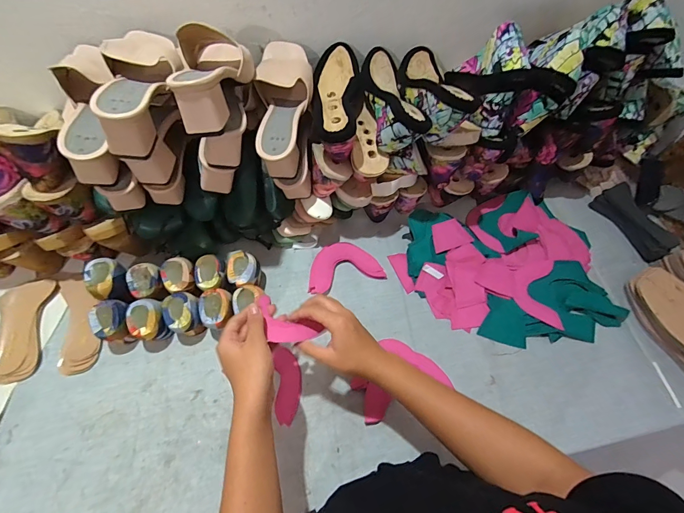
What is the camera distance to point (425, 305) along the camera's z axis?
626 millimetres

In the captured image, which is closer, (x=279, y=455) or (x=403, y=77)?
(x=279, y=455)

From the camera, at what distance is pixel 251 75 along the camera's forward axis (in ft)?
1.606

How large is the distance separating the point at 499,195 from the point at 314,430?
56.3 centimetres

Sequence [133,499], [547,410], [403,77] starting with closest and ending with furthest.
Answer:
1. [133,499]
2. [547,410]
3. [403,77]

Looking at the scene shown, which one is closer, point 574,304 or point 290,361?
point 290,361

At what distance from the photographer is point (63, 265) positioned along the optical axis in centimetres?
63.1

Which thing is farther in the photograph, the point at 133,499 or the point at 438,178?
the point at 438,178

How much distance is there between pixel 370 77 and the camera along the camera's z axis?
0.584 meters

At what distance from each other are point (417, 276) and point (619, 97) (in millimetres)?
448

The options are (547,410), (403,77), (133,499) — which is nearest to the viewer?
(133,499)

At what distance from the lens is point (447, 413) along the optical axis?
376mm

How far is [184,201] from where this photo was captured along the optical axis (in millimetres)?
568

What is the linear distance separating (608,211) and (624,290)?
170mm

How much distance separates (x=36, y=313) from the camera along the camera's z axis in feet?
1.902

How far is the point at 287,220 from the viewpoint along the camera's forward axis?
25.71 inches

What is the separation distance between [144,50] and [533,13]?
65.0 centimetres

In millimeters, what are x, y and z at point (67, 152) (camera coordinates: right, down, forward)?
(-327, -124, 418)

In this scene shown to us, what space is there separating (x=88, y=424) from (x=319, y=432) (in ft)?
1.109

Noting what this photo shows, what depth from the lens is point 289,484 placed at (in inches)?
19.11

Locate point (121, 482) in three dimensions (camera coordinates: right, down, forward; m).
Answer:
(-0.302, 0.310, 0.483)

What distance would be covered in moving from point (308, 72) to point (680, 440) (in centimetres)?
104.4

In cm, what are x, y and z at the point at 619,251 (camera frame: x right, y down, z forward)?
(53.4, -1.0, 67.5)
